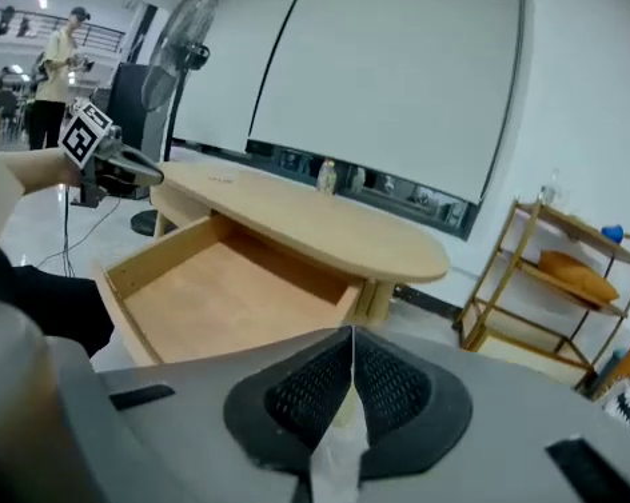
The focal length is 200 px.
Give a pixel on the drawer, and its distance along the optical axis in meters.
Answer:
(218, 288), 0.349 meters

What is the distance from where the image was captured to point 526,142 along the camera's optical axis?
506mm

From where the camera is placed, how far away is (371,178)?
4.076 feet

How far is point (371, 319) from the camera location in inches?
13.91

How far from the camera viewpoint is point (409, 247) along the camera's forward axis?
1.262 ft

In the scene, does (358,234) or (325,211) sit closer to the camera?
(358,234)

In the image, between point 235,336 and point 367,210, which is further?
point 367,210

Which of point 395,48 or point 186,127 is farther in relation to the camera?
point 186,127

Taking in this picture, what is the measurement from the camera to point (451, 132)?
2.713 feet

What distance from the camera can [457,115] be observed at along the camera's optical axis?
781 mm

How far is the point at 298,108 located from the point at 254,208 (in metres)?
1.257

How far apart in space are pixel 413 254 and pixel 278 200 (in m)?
0.343

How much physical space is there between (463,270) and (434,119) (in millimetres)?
852

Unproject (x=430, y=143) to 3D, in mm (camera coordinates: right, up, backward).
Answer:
(630, 606, -905)

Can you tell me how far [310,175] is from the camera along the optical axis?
4.723 feet

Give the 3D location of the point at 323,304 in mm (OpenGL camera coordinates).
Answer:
(13, -92, -344)

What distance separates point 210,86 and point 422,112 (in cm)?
209.1

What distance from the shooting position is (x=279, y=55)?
46.84 inches
